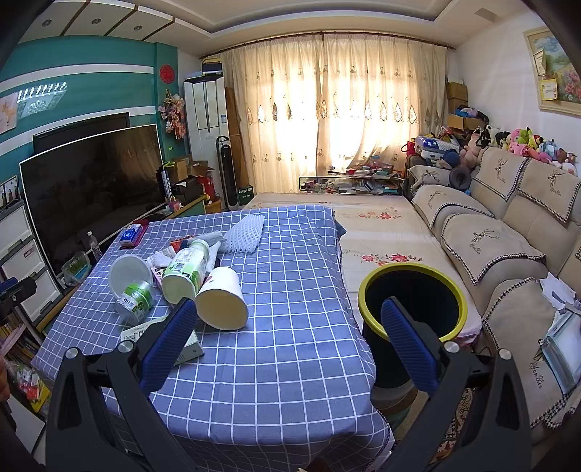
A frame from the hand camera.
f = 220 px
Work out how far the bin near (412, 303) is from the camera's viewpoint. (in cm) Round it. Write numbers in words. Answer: Forty-six centimetres
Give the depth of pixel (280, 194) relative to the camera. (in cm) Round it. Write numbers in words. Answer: Two hundred seventy-nine centimetres
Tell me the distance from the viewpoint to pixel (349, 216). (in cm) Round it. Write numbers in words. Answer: One hundred ninety-one centimetres
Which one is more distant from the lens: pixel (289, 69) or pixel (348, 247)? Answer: Pixel (289, 69)
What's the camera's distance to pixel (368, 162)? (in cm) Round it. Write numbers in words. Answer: Two hundred sixty centimetres
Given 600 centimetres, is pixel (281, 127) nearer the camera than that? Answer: Yes
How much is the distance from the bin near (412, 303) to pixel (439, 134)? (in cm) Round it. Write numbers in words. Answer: Two hundred sixty-nine centimetres
